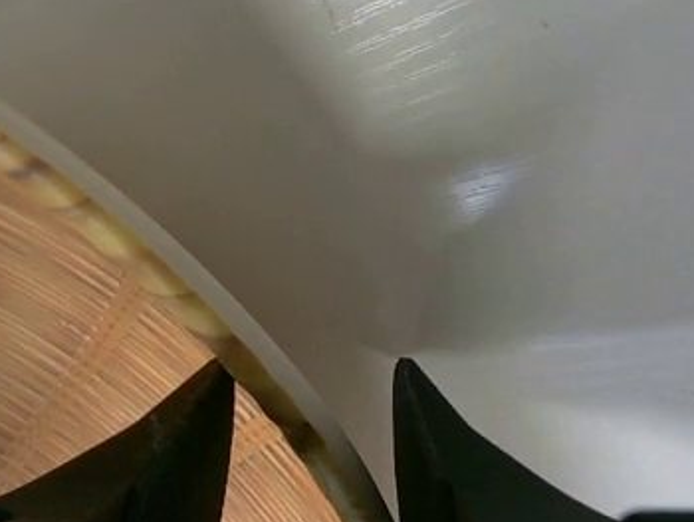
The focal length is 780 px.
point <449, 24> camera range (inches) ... 4.2
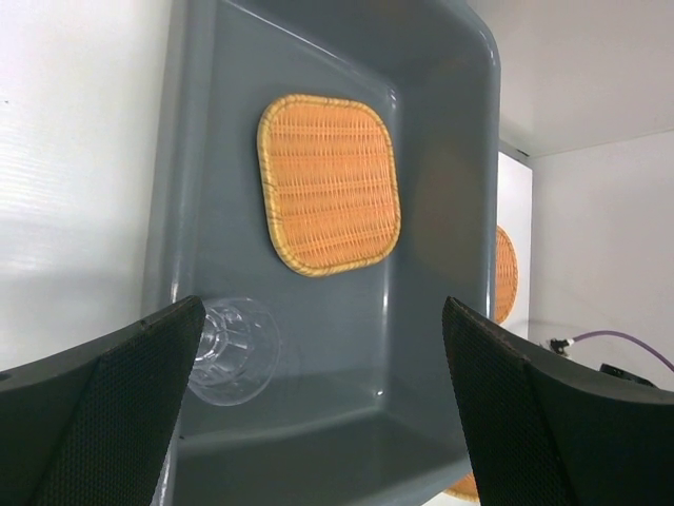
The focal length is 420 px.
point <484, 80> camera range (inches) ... 19.2
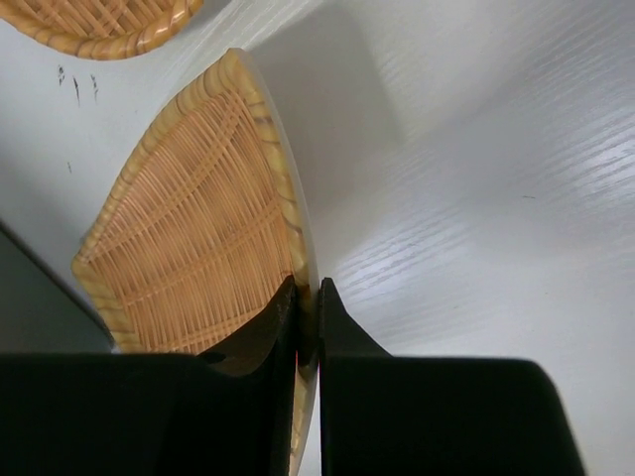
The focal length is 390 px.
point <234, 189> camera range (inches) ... 7.2
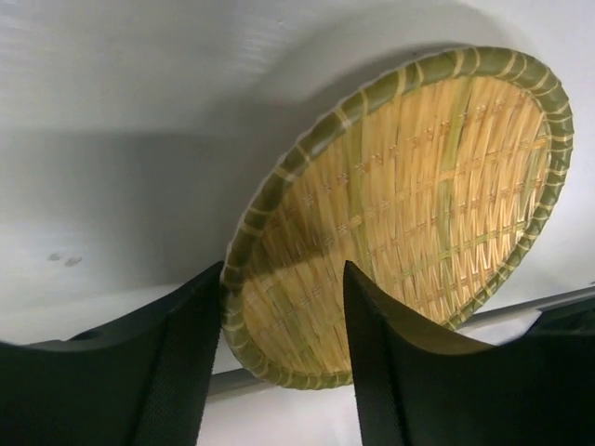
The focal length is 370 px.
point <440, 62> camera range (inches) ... 4.5
